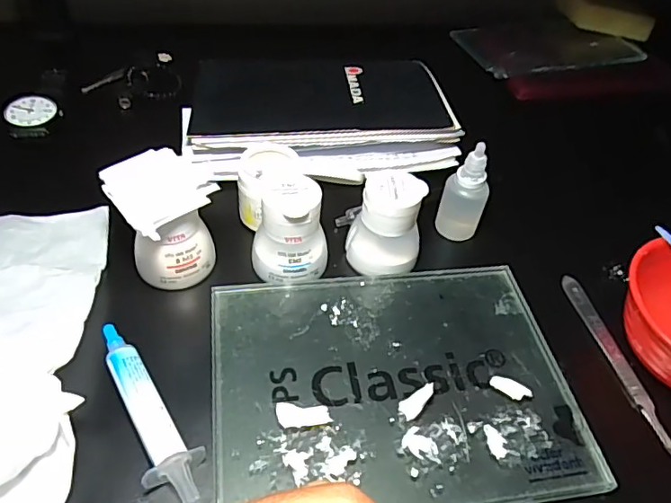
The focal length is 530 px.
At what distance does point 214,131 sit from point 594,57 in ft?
1.430

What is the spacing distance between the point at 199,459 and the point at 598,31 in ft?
2.084

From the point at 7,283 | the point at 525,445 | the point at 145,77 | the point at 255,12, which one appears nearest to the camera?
the point at 525,445

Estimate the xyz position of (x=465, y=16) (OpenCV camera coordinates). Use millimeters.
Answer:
(152, -275, 624)

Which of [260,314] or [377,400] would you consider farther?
[260,314]

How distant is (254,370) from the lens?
0.303 m

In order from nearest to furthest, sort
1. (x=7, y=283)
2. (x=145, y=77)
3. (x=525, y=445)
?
1. (x=525, y=445)
2. (x=7, y=283)
3. (x=145, y=77)

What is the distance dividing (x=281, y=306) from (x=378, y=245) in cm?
7.8

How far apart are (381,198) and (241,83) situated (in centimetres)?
20.7

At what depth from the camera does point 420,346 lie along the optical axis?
0.322 m

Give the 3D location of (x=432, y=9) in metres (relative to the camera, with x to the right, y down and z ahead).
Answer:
(0.113, -0.283, 0.625)

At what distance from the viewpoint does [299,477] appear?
10.25 inches

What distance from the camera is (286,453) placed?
0.267 m

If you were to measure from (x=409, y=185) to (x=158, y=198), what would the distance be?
152 millimetres

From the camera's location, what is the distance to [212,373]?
0.991ft

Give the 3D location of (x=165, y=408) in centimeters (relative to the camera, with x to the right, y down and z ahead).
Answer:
(-8.8, 8.1, 27.7)

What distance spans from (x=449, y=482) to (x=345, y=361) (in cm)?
8.5

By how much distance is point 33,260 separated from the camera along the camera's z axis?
333 millimetres

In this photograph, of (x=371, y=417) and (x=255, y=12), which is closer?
(x=371, y=417)

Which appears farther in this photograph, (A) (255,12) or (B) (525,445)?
(A) (255,12)

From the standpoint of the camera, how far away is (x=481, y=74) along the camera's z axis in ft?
1.850

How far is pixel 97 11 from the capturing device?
0.562 meters

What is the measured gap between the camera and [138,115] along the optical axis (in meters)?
0.476
